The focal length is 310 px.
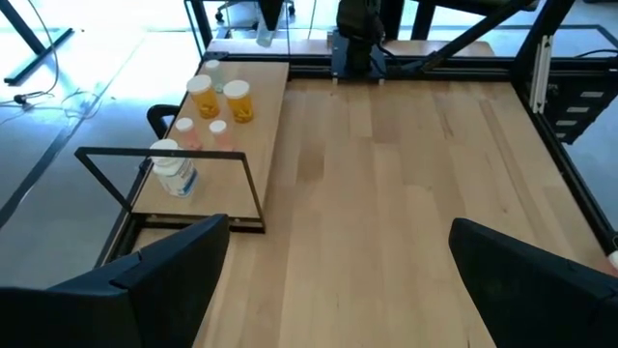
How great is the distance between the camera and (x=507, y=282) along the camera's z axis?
78mm

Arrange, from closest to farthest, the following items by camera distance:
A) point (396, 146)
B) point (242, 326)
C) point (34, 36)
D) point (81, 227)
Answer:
point (242, 326), point (396, 146), point (81, 227), point (34, 36)

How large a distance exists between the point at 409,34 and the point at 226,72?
3.761 ft

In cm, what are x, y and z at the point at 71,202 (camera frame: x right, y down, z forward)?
(-117.9, 12.6, 151.9)

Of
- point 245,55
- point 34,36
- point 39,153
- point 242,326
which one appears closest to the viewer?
point 242,326

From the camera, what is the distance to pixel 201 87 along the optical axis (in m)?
0.545

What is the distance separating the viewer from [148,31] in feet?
8.268

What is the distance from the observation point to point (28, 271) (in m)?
1.310

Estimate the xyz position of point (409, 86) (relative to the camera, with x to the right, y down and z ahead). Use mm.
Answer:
(224, -206, 712)

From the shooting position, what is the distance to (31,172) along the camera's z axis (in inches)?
64.53

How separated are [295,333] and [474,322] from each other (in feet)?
0.768

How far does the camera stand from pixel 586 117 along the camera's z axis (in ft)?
2.479

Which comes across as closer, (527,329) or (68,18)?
(527,329)

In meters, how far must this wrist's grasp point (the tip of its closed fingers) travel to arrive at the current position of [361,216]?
0.407

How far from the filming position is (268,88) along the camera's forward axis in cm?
64.3

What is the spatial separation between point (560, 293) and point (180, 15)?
319.4cm

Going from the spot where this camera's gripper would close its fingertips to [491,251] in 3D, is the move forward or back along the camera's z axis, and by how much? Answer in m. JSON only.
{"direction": "back", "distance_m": 0.026}

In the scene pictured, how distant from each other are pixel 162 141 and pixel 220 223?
1.291 feet

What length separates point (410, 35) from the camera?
1496mm

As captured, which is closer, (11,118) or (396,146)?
(396,146)

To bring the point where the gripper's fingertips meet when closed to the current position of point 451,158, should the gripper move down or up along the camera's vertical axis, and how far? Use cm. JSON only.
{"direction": "up", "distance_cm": 5.4}

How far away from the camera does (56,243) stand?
1387 mm

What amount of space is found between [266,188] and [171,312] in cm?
47.3

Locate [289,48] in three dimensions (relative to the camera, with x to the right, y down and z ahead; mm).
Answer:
(-57, -319, 778)

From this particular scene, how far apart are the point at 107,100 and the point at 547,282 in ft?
7.954

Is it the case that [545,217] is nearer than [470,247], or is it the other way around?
[470,247]

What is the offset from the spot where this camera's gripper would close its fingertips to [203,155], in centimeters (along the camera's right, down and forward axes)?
(-13.2, -4.3, 24.2)
